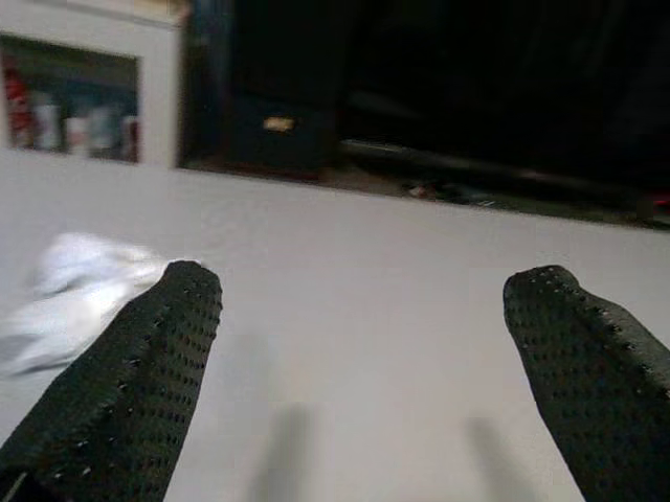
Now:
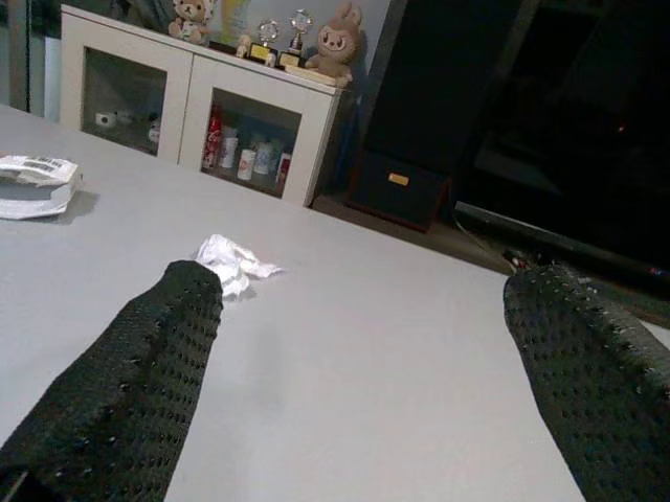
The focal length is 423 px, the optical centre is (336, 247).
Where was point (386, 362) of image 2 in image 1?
hidden
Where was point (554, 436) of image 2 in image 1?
on the gripper
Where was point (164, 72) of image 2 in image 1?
out of view
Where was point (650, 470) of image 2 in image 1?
on the gripper
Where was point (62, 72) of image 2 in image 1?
out of view
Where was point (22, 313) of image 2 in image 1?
out of view
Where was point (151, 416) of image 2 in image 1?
on the gripper
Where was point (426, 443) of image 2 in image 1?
out of view
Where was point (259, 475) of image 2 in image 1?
out of view
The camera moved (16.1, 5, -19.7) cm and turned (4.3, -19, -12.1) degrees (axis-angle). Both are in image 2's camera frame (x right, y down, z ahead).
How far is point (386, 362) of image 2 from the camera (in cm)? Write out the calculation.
In image 1: hidden, so can't triangulate
Depth by eye ≈ 34.9 cm
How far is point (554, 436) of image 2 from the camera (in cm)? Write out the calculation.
In image 1: it moves with the camera, so can't triangulate
Depth by eye ≈ 8.2 cm
